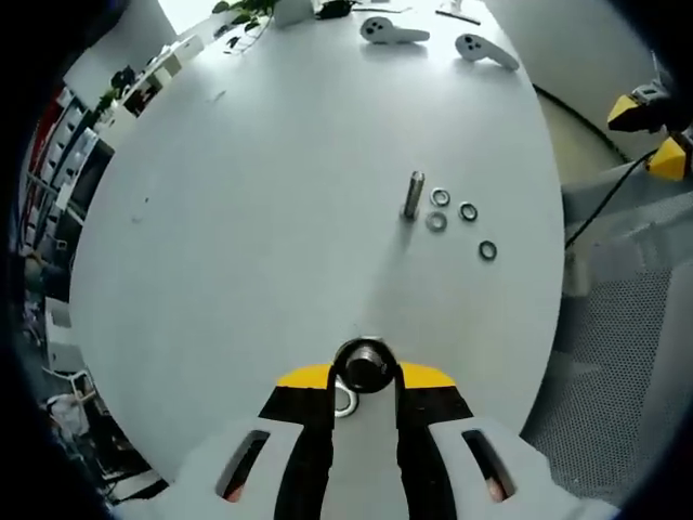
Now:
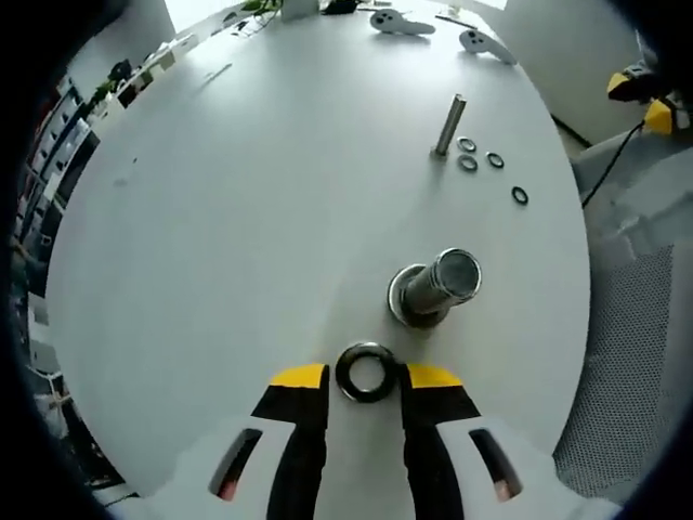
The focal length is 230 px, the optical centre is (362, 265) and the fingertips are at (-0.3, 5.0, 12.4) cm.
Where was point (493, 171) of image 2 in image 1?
[463, 226]
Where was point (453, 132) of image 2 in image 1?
[417, 199]
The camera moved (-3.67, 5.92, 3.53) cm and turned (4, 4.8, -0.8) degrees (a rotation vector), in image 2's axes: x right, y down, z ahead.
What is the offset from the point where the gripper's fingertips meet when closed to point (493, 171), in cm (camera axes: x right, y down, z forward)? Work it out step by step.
In image 1: (463, 226)
Lens distortion: too large to triangulate
Estimated depth ≈ 16.2 cm
Right of the camera ≈ 11.2 cm
Down from the camera ≈ -8.0 cm
From the fingertips = (right, down, depth) - fingertips = (11.2, -8.0, 16.2) - (-0.3, 5.0, 12.4) = (11.5, -13.0, 3.8) cm
Would closing now pinch that exact spot? no
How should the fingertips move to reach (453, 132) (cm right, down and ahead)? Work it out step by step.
In image 1: (417, 199)
Lens distortion: too large to triangulate
Estimated depth ≈ 13.5 cm
Right of the camera ≈ 6.5 cm
Down from the camera ≈ -9.4 cm
From the fingertips = (right, down, depth) - fingertips = (6.5, -9.4, 13.5) - (-0.3, 5.0, 12.4) = (6.8, -14.4, 1.1) cm
Would closing now pinch that exact spot? no
